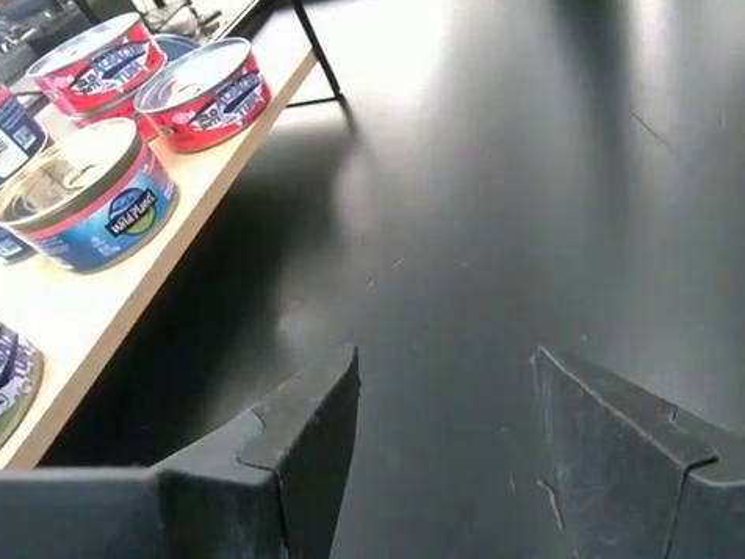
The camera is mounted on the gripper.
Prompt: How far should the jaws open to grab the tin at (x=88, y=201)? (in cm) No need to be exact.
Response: I'd say 7 cm.

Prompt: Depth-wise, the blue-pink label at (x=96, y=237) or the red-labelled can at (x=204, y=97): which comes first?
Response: The blue-pink label, I think.

